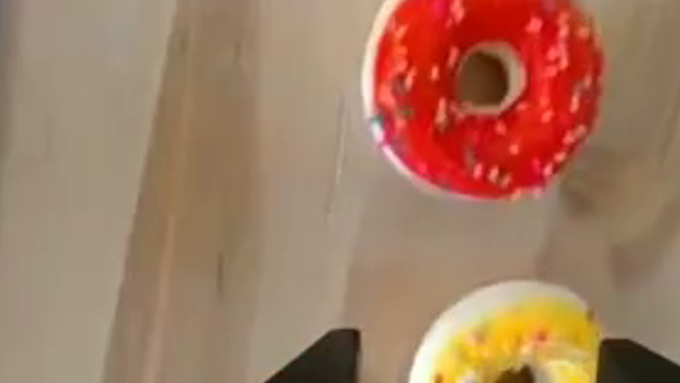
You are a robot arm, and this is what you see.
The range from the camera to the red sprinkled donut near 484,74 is 6.3 inches.
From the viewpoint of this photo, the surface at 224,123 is 6.7 inches away.
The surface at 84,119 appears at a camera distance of 6.4 inches.
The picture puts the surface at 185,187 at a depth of 6.7 inches.
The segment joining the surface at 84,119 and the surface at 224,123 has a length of 1.1 inches.
